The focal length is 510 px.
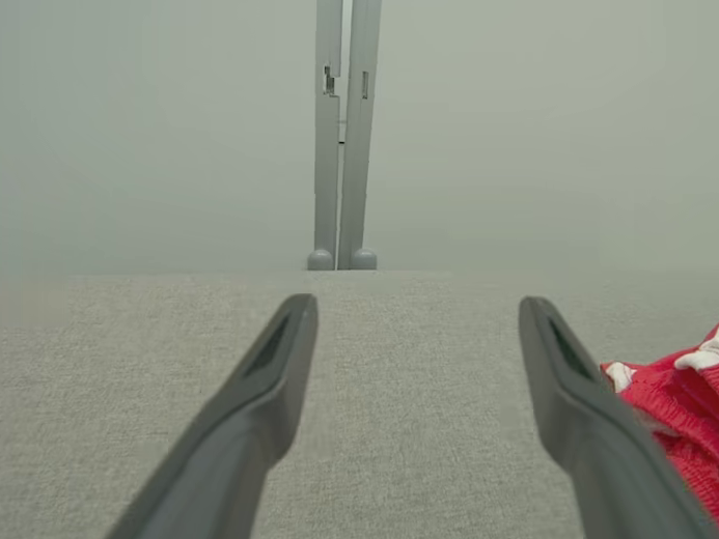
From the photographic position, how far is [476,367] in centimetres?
32.5

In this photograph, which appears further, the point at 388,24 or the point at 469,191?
the point at 469,191

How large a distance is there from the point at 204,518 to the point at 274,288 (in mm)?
357

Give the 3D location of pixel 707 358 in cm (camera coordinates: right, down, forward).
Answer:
(17.8, 4.5, 24.3)

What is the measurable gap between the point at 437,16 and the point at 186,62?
32.5 cm

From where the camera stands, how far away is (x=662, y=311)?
0.415 m

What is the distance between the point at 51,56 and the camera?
0.621m

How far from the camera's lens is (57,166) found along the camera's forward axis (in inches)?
26.56

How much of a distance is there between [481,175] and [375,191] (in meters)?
0.168

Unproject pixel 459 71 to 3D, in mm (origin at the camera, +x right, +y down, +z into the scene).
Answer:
(139, -276, 703)

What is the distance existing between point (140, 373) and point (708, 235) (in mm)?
1003

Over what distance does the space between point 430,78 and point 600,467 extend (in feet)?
2.299

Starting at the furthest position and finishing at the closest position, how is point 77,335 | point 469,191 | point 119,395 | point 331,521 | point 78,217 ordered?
point 469,191
point 78,217
point 77,335
point 119,395
point 331,521

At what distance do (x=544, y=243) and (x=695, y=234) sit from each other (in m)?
0.319

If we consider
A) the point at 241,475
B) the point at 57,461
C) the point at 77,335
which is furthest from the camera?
the point at 77,335

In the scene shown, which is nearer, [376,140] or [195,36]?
[195,36]

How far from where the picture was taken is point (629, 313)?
0.407m

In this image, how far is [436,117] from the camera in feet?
2.384

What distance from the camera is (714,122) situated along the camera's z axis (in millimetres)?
805

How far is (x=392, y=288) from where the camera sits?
0.427 metres

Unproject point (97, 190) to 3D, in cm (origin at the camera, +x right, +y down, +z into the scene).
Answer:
(-34.6, -10.5, 69.6)

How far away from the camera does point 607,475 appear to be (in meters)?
0.066

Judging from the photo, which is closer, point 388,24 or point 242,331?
point 242,331
